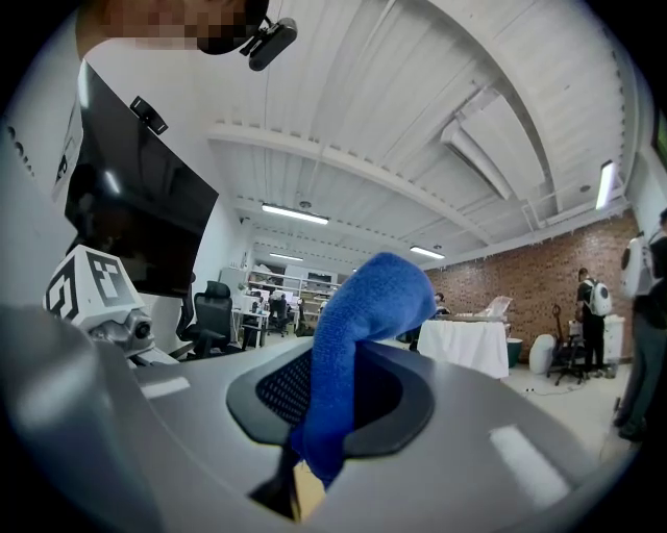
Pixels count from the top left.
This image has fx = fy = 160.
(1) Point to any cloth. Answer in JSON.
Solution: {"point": [359, 334]}
